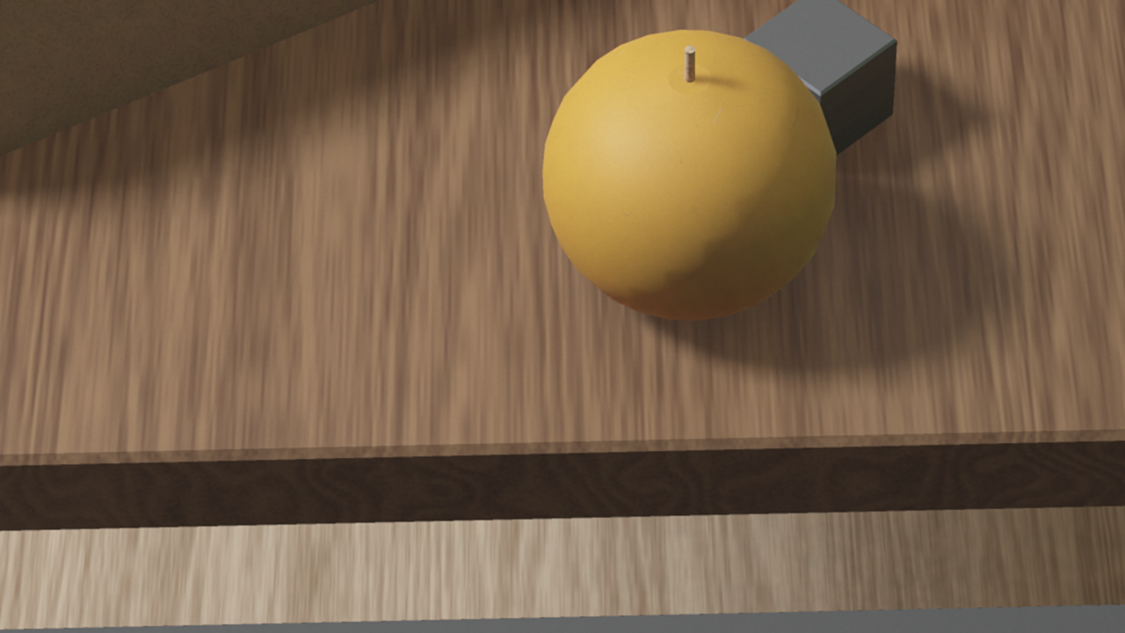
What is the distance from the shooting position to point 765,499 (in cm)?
98.4

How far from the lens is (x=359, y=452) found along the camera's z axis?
970mm

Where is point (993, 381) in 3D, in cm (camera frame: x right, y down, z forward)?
(10.7, 1.6, 97.9)

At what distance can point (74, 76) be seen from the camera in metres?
1.032

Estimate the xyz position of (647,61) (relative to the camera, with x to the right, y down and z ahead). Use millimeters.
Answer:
(21, -62, 963)

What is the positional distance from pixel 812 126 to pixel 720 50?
0.096 feet

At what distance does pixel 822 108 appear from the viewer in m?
1.011

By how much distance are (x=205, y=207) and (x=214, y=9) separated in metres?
0.056

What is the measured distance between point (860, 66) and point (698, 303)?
9.0cm

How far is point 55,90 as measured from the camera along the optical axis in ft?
3.387

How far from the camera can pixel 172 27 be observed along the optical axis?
3.410 feet

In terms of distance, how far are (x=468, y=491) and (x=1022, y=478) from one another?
138mm

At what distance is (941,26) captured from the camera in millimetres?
1062

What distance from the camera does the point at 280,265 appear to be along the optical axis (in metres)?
1.010

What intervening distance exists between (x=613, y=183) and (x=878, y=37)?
0.106 m

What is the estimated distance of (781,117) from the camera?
3.136ft

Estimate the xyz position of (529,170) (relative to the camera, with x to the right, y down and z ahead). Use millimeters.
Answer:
(-9, -38, 1030)

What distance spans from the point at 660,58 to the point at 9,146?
0.187 metres
